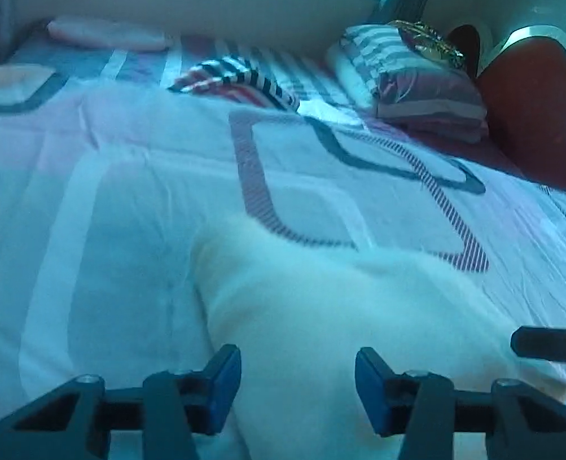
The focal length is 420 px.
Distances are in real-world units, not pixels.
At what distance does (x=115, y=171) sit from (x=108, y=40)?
1337 millimetres

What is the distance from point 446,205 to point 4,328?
1.464ft

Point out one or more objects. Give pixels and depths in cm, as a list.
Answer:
- heart-shaped headboard (553, 121): 135.6 cm
- cream garment (338, 313): 21.2 cm
- striped garment (237, 82): 90.6 cm
- patterned bedspread (28, 211): 25.0 cm
- pink cloth (107, 34): 138.5 cm

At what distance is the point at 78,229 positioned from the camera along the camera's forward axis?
25.6 cm

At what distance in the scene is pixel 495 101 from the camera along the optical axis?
1.641 meters

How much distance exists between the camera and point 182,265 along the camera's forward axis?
0.862 feet

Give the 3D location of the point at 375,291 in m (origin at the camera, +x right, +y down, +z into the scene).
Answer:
(0.055, 0.036, 0.245)

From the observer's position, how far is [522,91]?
59.04 inches

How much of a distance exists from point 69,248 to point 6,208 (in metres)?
0.063

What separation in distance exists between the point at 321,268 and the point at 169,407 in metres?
0.164

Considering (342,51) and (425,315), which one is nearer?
(425,315)

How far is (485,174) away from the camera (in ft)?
1.937

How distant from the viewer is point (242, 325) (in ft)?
0.660

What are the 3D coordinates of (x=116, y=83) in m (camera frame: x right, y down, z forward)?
(-0.197, -0.175, 0.451)

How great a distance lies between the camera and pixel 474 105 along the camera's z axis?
1.454 meters

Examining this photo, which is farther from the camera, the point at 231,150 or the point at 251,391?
the point at 231,150

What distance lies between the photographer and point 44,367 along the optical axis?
0.174 metres

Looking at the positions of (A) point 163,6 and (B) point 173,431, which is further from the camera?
(A) point 163,6
